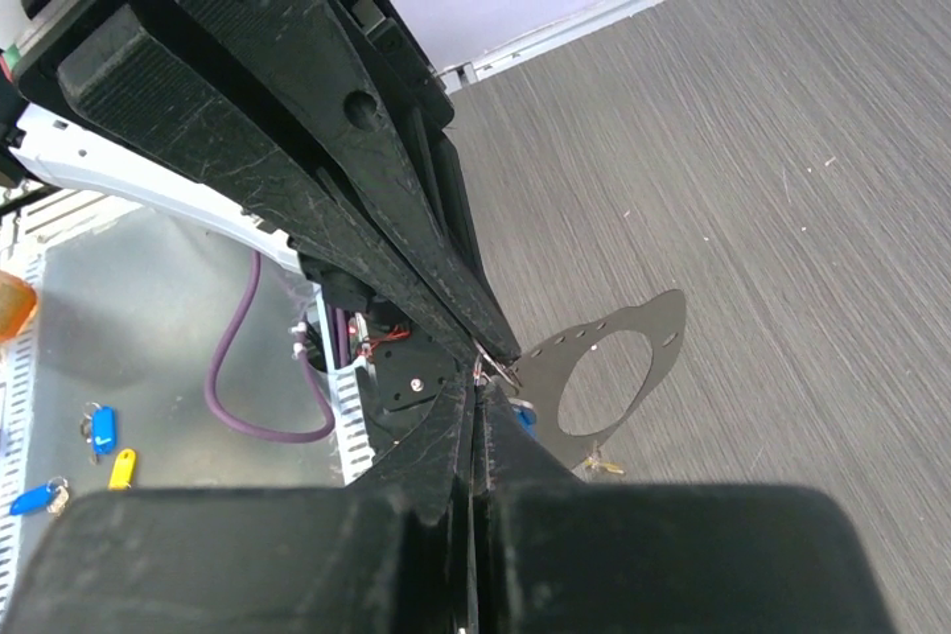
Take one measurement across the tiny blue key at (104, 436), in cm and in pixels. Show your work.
True span ≈ 4.8 cm
Edge pixels: (104, 406), (104, 455)
Span in the image = 455 − 406 = 49 px
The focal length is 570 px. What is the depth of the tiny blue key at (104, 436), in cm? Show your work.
Distance from the camera = focal length × true span / span in the image = 570 × 4.8 / 49 = 55.8 cm
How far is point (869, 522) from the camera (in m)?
0.363
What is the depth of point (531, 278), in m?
0.495
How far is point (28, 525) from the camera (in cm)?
53.6
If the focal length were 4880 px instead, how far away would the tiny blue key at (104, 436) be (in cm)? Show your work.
Distance from the camera = focal length × true span / span in the image = 4880 × 4.8 / 49 = 478.0 cm
